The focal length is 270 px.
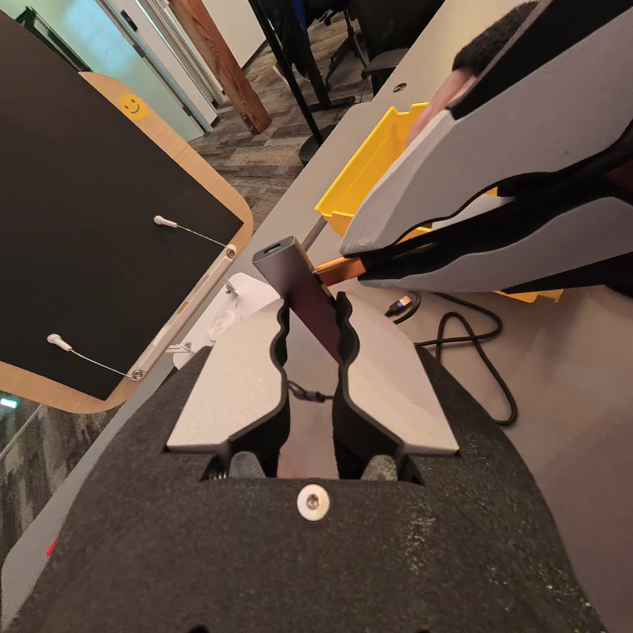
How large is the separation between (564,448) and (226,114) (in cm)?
459.1

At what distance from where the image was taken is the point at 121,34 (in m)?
2.76

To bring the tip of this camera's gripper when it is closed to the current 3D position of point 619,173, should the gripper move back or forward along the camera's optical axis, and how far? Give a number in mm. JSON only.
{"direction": "back", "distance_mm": 67}

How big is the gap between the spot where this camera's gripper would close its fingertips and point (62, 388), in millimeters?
344

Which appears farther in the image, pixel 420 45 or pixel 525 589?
pixel 420 45

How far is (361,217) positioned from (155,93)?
4.58 metres

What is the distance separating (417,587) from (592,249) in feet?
0.36

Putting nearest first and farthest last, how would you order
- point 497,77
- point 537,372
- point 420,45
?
point 497,77 → point 537,372 → point 420,45

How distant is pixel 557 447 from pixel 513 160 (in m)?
0.28

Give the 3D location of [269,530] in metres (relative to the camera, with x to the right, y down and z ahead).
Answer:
(-0.008, 0.037, 0.046)

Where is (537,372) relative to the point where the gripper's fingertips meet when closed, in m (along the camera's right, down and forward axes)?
(0.223, 0.065, 0.122)

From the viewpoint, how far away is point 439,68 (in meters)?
0.63

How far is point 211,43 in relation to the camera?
214.7cm

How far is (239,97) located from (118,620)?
3226 millimetres

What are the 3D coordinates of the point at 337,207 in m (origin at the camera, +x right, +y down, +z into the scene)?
(0.031, -0.166, 0.403)

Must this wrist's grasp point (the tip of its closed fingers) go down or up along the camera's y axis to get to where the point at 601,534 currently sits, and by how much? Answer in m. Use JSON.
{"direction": "down", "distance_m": 0.176}

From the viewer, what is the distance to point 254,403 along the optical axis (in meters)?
0.07

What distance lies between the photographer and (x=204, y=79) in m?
3.68

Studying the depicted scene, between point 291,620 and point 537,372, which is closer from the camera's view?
point 291,620

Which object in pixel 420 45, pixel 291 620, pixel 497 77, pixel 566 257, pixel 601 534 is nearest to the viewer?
pixel 291 620

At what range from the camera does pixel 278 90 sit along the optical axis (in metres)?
3.06

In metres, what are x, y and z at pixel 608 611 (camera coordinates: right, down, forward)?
(0.205, 0.208, 0.187)

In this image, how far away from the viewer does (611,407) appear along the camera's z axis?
0.23 metres

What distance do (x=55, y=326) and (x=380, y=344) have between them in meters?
0.36

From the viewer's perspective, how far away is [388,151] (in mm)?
435

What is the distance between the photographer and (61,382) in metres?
0.30
